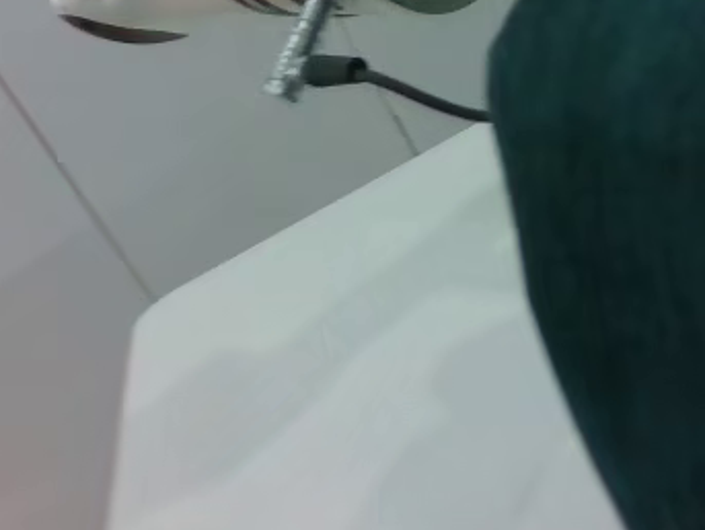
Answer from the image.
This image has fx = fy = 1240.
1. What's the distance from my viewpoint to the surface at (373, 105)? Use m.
1.40 m
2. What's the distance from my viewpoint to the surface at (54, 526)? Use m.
1.66 m
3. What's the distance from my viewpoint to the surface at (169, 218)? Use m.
1.44 m
